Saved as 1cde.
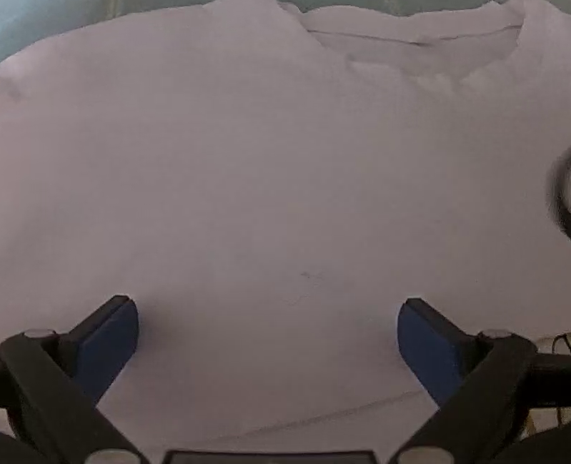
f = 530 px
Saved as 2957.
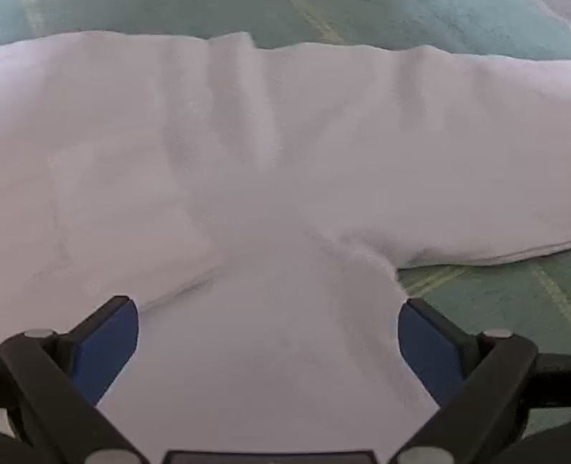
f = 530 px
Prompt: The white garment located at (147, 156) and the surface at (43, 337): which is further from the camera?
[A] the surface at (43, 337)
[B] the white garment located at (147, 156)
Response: B

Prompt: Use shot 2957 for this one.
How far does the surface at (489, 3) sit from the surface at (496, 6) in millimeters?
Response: 5 mm

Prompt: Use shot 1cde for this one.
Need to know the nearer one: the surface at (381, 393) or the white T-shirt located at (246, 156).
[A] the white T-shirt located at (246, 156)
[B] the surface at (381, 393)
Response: B

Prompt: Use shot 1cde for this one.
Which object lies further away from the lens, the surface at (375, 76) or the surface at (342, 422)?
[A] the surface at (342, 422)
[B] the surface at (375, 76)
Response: B

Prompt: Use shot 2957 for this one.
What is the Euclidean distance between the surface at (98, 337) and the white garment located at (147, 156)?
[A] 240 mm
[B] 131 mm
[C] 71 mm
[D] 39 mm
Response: B

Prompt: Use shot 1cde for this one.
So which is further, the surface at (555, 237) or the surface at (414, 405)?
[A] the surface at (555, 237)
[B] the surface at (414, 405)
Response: A

